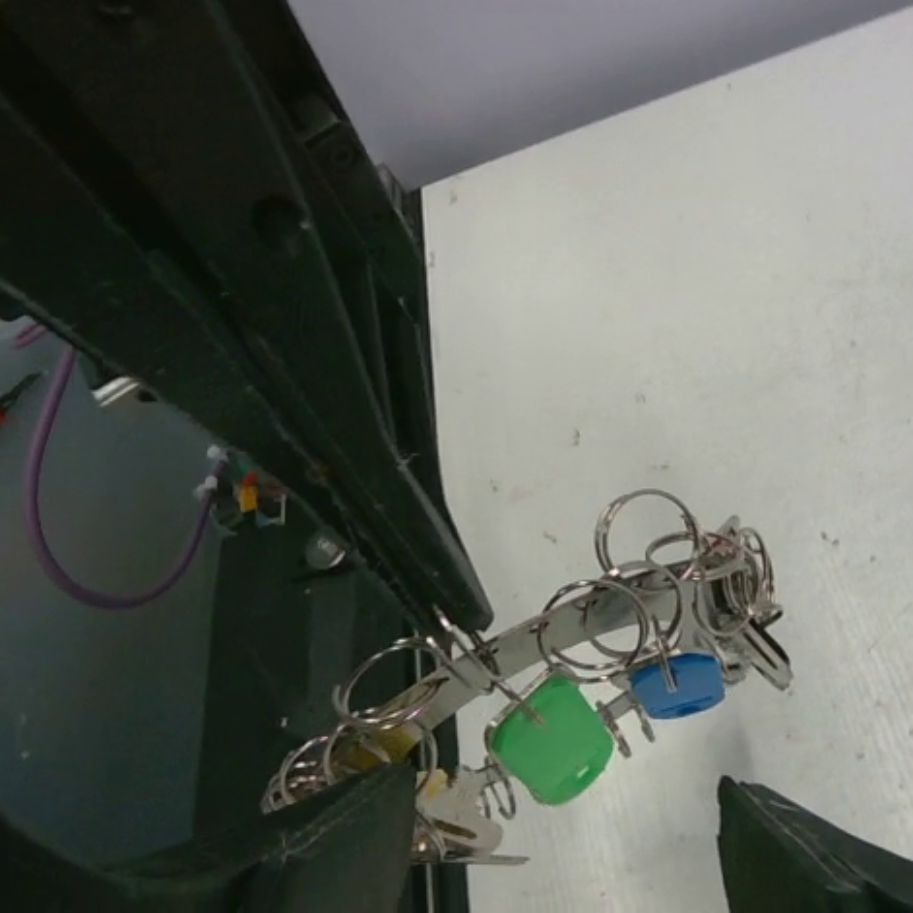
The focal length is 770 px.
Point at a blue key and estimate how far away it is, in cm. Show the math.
Location: (698, 675)
Opposite edges: (635, 696), (721, 675)
Apparent size = sqrt((721 - 635)^2 + (696 - 675)^2) = 89 px
Physical size: about 1.8 cm
Depth = focal length * physical size / apparent size = 770 * 1.8 / 89 = 15.6 cm
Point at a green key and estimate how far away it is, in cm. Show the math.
Location: (557, 756)
Opposite edges: (517, 778), (590, 706)
Apparent size = sqrt((590 - 517)^2 + (778 - 706)^2) = 103 px
Physical size: about 1.9 cm
Depth = focal length * physical size / apparent size = 770 * 1.9 / 103 = 14.2 cm
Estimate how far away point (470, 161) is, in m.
0.69
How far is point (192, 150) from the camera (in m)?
0.10
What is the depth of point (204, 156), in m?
0.10
